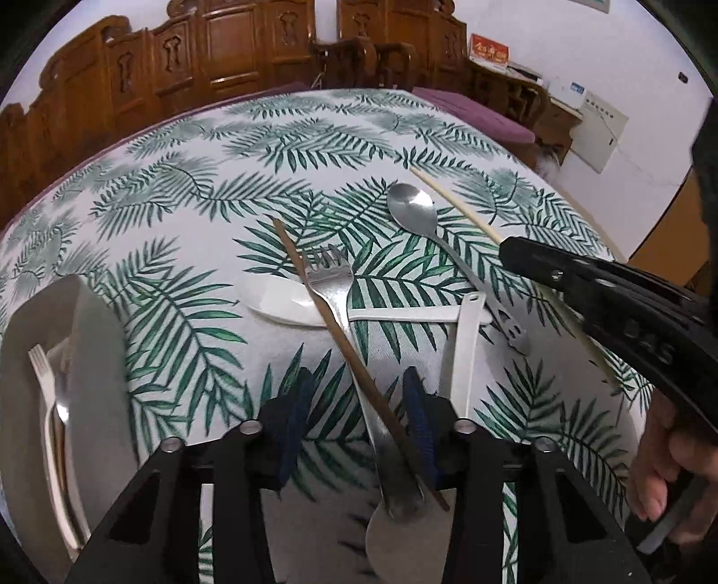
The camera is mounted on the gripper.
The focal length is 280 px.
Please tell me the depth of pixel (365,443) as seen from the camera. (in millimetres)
125 mm
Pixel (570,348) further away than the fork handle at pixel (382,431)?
yes
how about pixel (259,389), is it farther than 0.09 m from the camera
yes
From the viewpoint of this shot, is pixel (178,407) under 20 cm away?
yes
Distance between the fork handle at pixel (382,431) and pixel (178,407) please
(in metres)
0.112 m
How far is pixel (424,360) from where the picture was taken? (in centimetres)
15.2 cm
